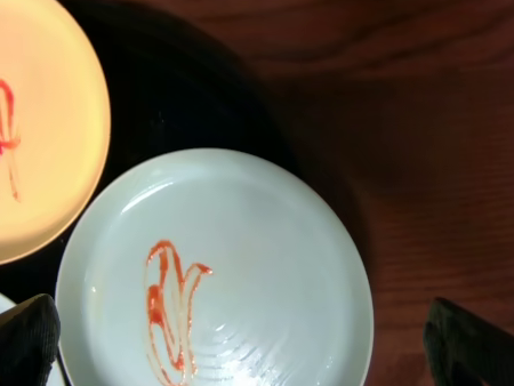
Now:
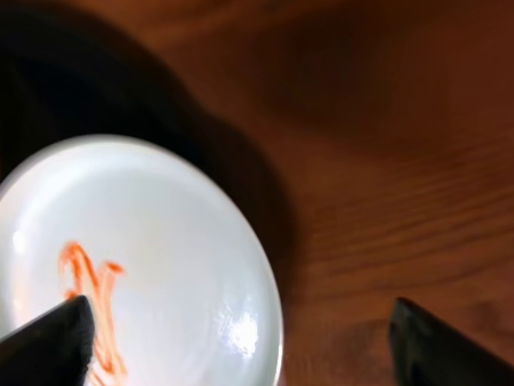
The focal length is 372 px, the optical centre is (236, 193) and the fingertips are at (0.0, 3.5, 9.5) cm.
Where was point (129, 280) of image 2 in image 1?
[214, 280]
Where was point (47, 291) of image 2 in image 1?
[129, 282]
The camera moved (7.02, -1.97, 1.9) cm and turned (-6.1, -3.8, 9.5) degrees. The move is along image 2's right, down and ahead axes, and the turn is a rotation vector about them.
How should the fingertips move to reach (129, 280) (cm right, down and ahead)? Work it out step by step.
Match in image 1: (214, 280)
Lens distortion: small
With the camera's turn undone = (214, 280) rotated by (6.1, 3.8, -9.5) degrees = (250, 240)
Shift in x = 250 - 129 = 121 px
Pixels from centre = 250 - 236 = 14 px
Depth = (focal length · move right - pixels from centre · move ahead) / shift = (372 · 7.02 - 14 · 1.9) / 121 = (2611.44 - 26.6) / 121 = 2584.84 / 121 = 21.4 cm
Right of the camera = (x - centre x) · depth / focal length = (129 - 236) · 21.4 / 372 = -6.2 cm
Down from the camera = (y - centre y) · depth / focal length = (280 - 193) · 21.4 / 372 = 5.0 cm
From the fingertips = (right, down, depth) - fingertips = (-6.2, 5.0, 21.4) - (0.0, 3.5, 9.5) = (-6.2, 1.5, 11.9) cm
Between the fingers? no
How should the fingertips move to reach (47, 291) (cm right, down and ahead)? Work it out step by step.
Match in image 1: (129, 282)
Lens distortion: small
With the camera's turn undone = (129, 282) rotated by (6.1, 3.8, -9.5) degrees = (169, 254)
Shift in x = 169 - 47 = 122 px
Pixels from centre = 169 - 236 = -67 px
Depth = (focal length · move right - pixels from centre · move ahead) / shift = (372 · 7.02 - (-67) · 1.9) / 122 = (2611.44 - (-127.3)) / 122 = 2738.74 / 122 = 22.4 cm
Right of the camera = (x - centre x) · depth / focal length = (47 - 236) · 22.4 / 372 = -11.4 cm
Down from the camera = (y - centre y) · depth / focal length = (291 - 193) · 22.4 / 372 = 5.9 cm
From the fingertips = (right, down, depth) - fingertips = (-11.4, 5.9, 22.4) - (0.0, 3.5, 9.5) = (-11.4, 2.4, 12.9) cm
Between the fingers? no
